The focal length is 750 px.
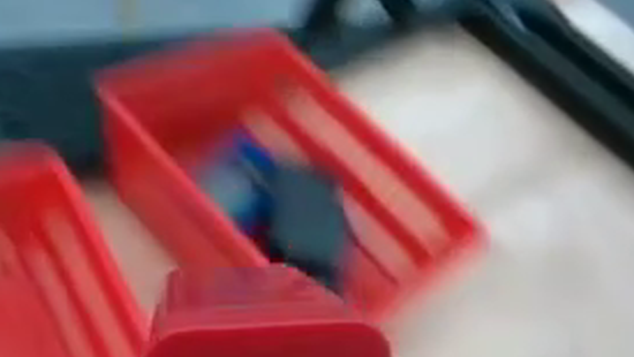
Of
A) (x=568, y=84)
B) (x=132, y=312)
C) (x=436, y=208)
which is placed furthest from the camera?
(x=568, y=84)

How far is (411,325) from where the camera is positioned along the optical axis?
14.43 inches

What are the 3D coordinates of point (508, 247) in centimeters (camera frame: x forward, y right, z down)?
(43.1, 10.2, 3.9)

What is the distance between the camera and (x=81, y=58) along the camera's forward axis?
80.9 centimetres

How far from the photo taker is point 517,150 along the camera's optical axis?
496 millimetres

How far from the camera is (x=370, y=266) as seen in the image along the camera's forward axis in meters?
0.352

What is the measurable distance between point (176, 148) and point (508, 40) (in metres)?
0.279

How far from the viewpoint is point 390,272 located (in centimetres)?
34.6

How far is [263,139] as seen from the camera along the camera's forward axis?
0.388m

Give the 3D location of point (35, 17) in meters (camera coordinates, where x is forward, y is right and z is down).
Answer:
(1.641, -0.630, -0.365)

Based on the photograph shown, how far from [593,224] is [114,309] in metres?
0.315

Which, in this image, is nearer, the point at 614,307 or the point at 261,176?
the point at 261,176

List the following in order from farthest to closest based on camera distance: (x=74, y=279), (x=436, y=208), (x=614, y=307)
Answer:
(x=614, y=307) → (x=436, y=208) → (x=74, y=279)

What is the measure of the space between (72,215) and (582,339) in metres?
0.272

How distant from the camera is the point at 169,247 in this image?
0.336 meters

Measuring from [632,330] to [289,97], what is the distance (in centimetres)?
22.2

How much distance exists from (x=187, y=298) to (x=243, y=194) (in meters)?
0.247

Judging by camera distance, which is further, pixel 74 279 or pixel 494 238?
pixel 494 238

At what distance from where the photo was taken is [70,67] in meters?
0.792

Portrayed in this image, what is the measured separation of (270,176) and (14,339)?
0.460 feet

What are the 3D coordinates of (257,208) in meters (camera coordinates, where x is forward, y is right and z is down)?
(0.344, -0.028, 0.014)

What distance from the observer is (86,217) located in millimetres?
269

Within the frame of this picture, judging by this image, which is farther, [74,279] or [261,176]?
[261,176]
